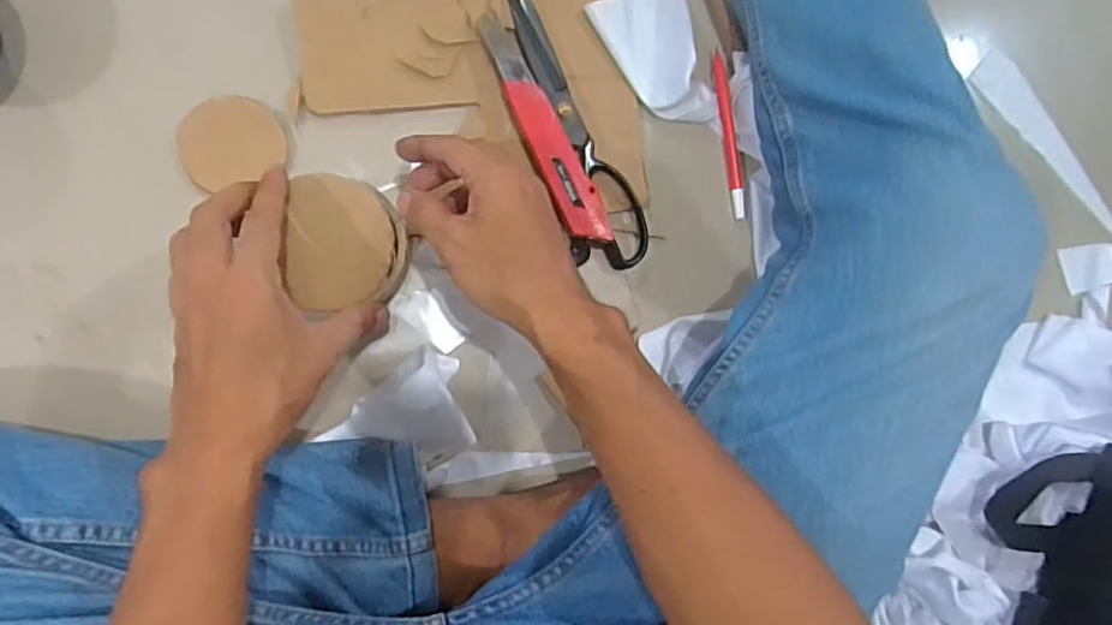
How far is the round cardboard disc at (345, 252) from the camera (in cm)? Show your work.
Opposite edges: (330, 173), (330, 313)
Actual size across the line of sight ≈ 8.7 cm
Size in the image = 313 - 173 = 140 px
Focal length ≈ 680 px
Depth = focal length * actual size / size in the image = 680 * 8.7 / 140 = 42.3 cm
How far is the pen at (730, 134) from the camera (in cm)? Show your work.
Opposite edges: (717, 48), (741, 219)
Actual size across the line of sight ≈ 13.7 cm
Size in the image = sqrt((741 - 717)^2 + (219 - 48)^2) = 173 px
Depth = focal length * actual size / size in the image = 680 * 13.7 / 173 = 53.8 cm
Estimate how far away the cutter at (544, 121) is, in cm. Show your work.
Opposite edges: (484, 17), (597, 242)
Actual size across the line of sight ≈ 18.6 cm
Size in the image = sqrt((597 - 484)^2 + (242 - 17)^2) = 252 px
Depth = focal length * actual size / size in the image = 680 * 18.6 / 252 = 50.2 cm
